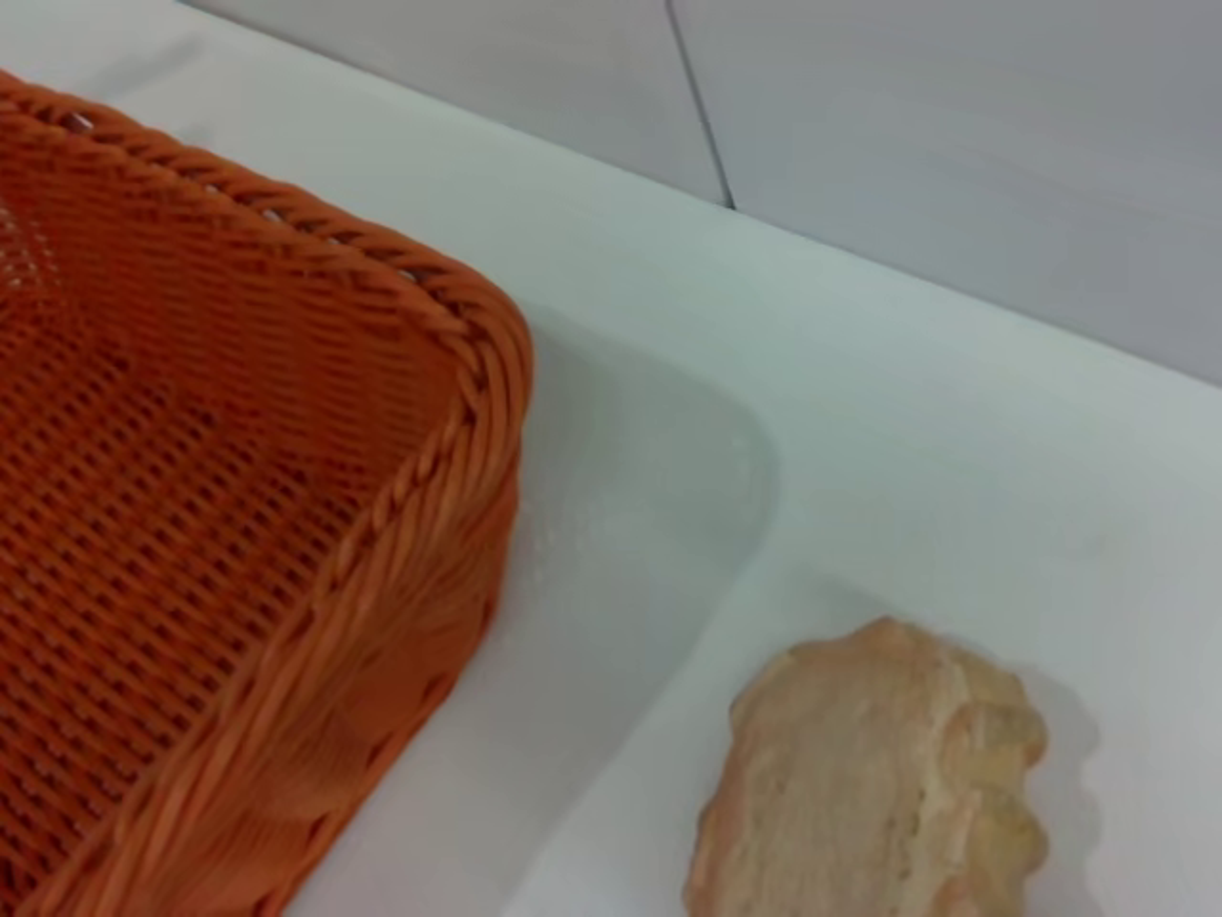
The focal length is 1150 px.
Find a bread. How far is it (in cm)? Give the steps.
Position in the image: (867, 801)
Endpoints: (724, 767), (1028, 767)
Apparent size = 1028 − 724 = 304 px
Actual size ≈ 5.7 cm
Depth = focal length × actual size / apparent size = 1150 × 5.7 / 304 = 21.6 cm
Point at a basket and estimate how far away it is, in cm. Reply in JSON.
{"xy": [264, 396], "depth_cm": 31.4}
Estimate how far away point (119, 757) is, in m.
0.29
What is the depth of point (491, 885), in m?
0.26
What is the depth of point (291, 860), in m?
0.25
